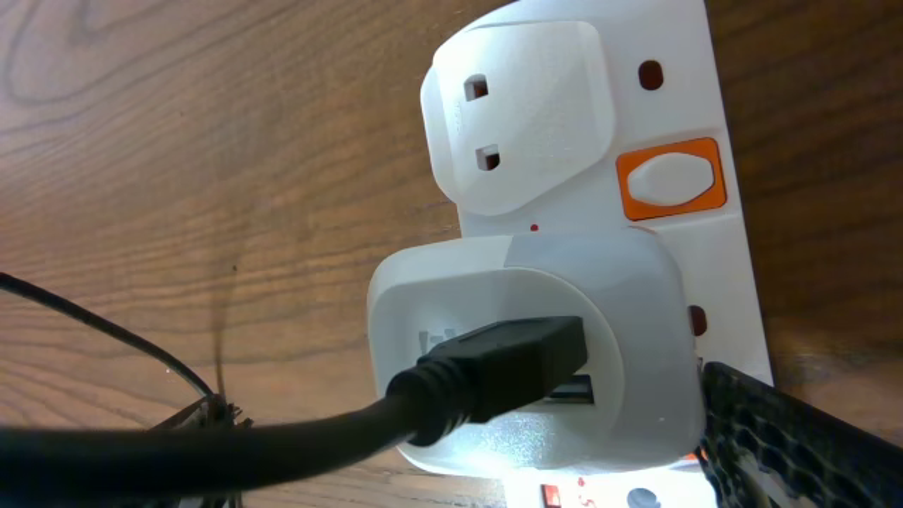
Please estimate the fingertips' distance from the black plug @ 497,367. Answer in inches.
1.8
